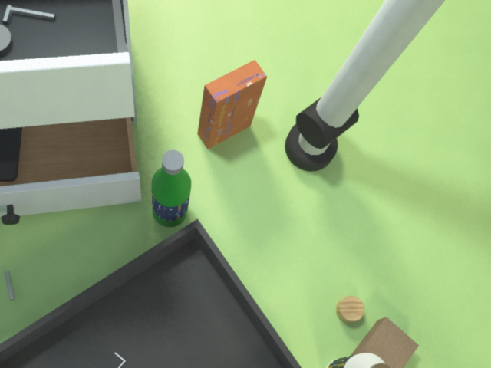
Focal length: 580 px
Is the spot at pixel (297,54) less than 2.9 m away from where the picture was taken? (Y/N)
Y
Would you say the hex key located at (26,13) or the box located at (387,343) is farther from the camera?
box
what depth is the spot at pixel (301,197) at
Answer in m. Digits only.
1.049
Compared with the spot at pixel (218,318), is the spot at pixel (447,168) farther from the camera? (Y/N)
Y
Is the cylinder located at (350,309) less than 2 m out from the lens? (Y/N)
Y
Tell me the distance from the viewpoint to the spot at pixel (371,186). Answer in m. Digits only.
1.076
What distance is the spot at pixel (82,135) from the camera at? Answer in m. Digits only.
1.022
